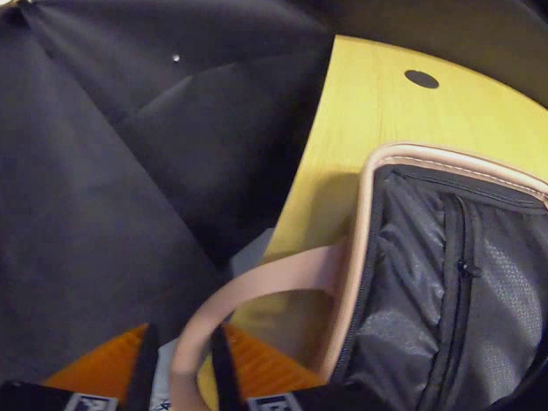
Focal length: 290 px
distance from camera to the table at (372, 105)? ~0.279 meters
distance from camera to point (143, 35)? ~0.314 meters
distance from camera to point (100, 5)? ~0.237 meters
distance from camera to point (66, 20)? ~0.222 meters
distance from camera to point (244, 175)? ~0.561 meters
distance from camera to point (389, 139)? ~0.249 meters
